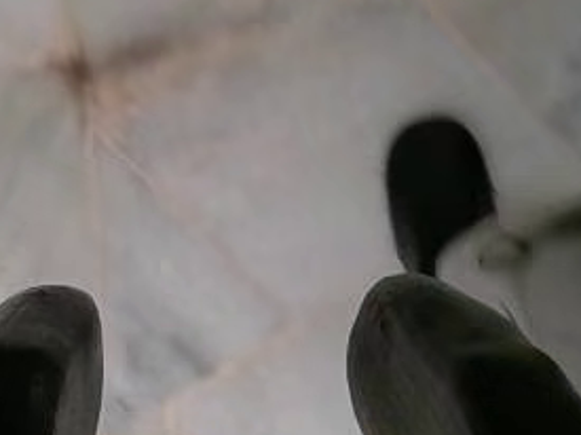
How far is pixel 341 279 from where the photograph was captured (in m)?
0.679

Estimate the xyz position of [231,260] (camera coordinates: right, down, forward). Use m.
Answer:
(-0.048, 0.036, 0.692)

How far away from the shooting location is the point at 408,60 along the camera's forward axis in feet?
2.139

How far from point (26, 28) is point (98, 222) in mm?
172

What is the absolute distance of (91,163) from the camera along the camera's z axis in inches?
27.60

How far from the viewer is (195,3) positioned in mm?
671

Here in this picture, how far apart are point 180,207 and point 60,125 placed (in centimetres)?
12.4

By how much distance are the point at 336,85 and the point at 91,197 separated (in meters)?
0.219

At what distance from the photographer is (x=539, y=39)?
63.9cm

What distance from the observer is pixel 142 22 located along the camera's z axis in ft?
2.231

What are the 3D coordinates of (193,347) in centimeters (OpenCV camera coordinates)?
(-8.1, 10.8, 70.6)

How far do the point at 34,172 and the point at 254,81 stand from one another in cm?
20.3

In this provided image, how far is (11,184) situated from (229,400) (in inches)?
10.26

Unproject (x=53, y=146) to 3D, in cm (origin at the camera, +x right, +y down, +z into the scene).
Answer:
(-19.8, -5.9, 70.6)

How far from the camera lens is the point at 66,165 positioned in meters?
0.706

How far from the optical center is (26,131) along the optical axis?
27.92 inches

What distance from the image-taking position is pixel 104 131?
0.696 m
